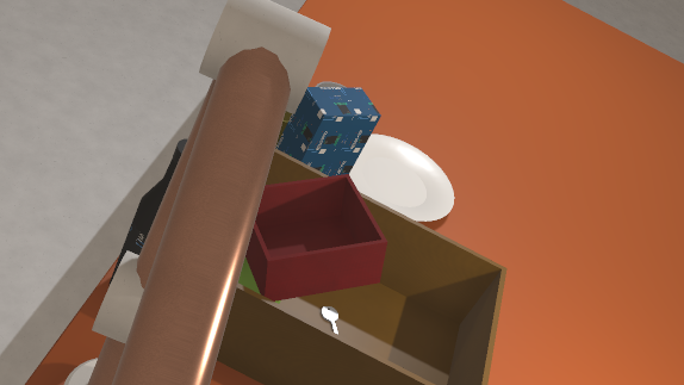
The plate at pixel (403,179) vs the box at pixel (330,129): how much deeper into the scene is the first?
A. 9.4 in
B. 15.6 in
C. 26.0 in
Answer: A.
Which object lies further away from the lens, the point at (499,297) or the point at (521,6)?
A. the point at (499,297)
B. the point at (521,6)
Answer: B.
How far from the camera would you say the point at (383,376) is?
A. 66.6 in
B. 40.8 in
C. 15.3 in
D. 25.0 in
Answer: B.
